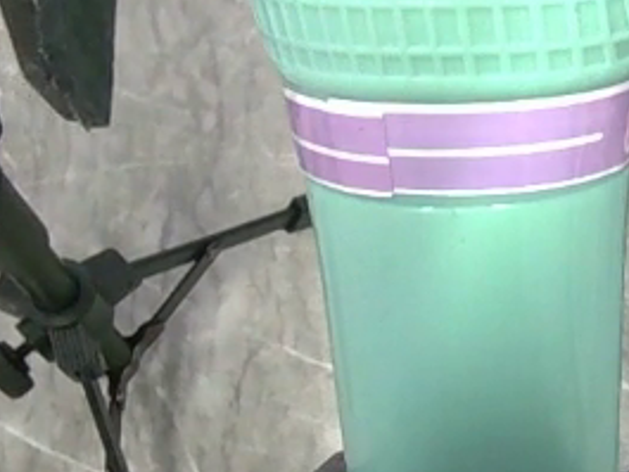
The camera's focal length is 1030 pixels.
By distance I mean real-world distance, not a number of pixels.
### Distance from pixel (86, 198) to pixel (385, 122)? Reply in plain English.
The actual distance between pixel (385, 122) and pixel (86, 198) is close to 37.0 cm.

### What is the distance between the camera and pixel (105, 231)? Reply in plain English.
As far as I can tell, pixel (105, 231) is 44.6 cm from the camera.

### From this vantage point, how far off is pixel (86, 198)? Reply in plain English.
In this image, the depth of pixel (86, 198) is roughly 45.2 cm.

